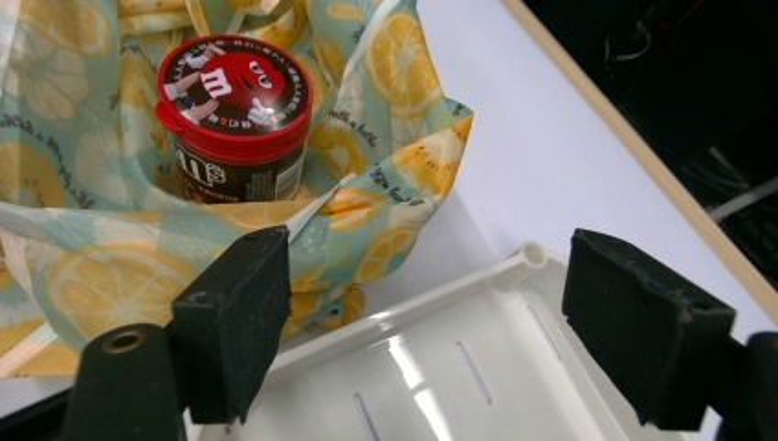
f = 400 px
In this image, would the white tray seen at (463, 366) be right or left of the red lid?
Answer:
right
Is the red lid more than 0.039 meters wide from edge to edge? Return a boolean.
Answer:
true
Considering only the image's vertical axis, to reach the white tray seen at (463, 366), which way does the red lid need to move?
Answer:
down
